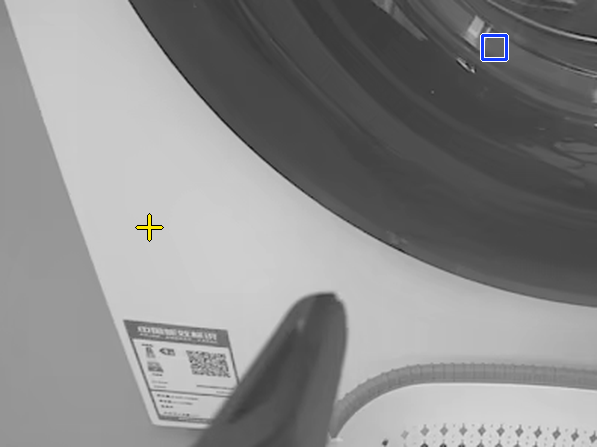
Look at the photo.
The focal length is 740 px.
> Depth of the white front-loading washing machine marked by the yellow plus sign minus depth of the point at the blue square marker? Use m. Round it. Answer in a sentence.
Relative to the point at the blue square marker, the white front-loading washing machine marked by the yellow plus sign is further back by 0.11 metres.
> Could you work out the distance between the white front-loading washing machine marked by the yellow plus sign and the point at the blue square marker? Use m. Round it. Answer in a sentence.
The actual distance between the white front-loading washing machine marked by the yellow plus sign and the point at the blue square marker is close to 0.22 metres.
